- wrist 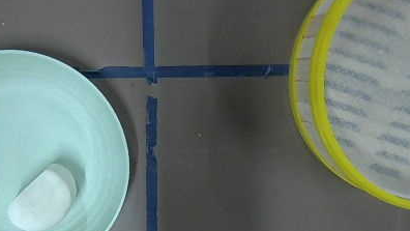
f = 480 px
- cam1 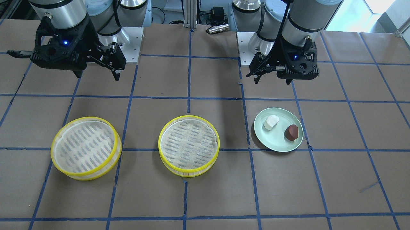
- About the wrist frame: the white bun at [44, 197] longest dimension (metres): 0.064
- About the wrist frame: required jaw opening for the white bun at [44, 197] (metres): 0.041
